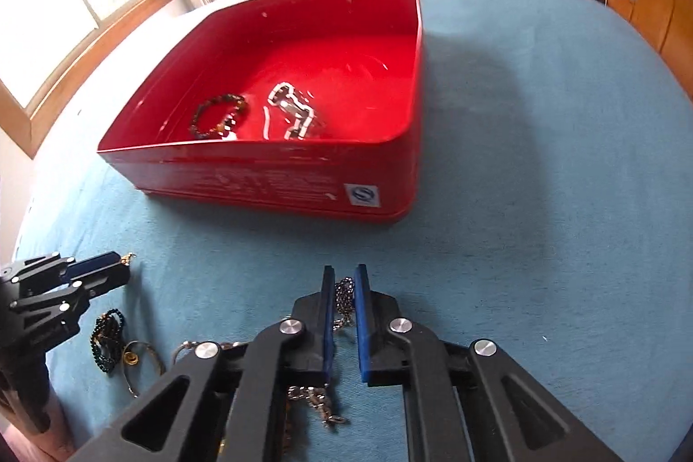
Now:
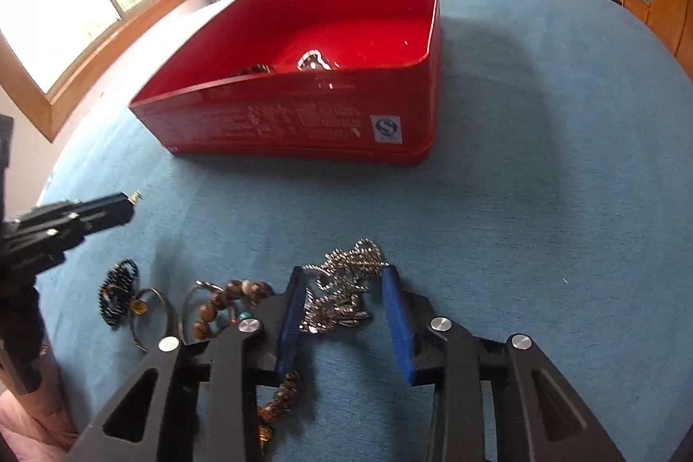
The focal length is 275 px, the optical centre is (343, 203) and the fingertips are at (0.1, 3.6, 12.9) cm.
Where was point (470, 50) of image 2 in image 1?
[454, 74]
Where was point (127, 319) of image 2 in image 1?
[120, 369]
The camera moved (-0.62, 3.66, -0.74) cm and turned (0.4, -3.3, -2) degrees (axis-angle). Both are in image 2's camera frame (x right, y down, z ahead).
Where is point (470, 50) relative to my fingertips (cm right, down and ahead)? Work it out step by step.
In image 1: (454, 74)
Lens distortion: too large to triangulate
Estimated depth ≈ 20.3 cm
Right of the camera ≈ 11.7 cm
Down from the camera ≈ -14.0 cm
Offset = (right, down, depth) - fingertips = (11.7, -14.0, 20.3) - (0.1, 3.6, 12.9) = (11.6, -17.6, 7.4) cm
If I closed now, would that point be between the fingertips? no
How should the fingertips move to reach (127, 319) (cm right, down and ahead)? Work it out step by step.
In image 1: (120, 369)
Lens distortion: too large to triangulate
Estimated depth ≈ 15.2 cm
Right of the camera ≈ -17.1 cm
Down from the camera ≈ 9.2 cm
Offset = (right, down, depth) - fingertips = (-17.1, 9.2, 15.2) - (0.1, 3.6, 12.9) = (-17.2, 5.6, 2.3) cm
If I closed now, would that point be between the fingertips? no
